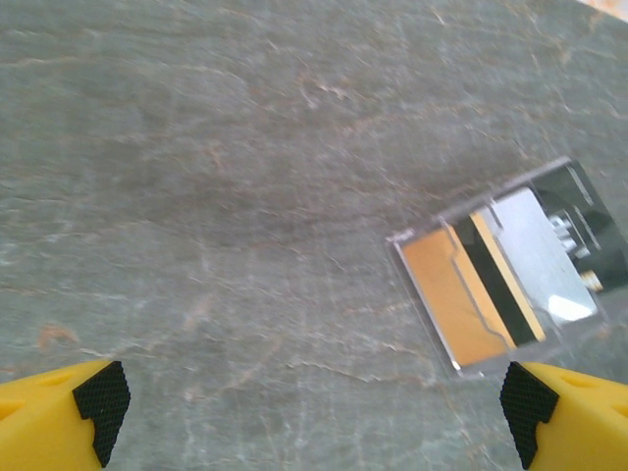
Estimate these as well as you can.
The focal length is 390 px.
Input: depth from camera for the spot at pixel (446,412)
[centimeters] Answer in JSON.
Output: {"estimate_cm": 25.0}
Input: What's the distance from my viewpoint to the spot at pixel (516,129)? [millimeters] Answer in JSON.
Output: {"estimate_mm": 333}
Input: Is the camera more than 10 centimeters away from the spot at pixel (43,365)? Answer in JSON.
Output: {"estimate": true}
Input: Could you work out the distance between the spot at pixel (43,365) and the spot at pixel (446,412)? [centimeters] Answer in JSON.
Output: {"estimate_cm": 24.1}
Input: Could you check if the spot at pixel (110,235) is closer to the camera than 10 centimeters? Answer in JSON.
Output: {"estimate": false}
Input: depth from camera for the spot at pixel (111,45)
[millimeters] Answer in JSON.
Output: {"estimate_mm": 262}
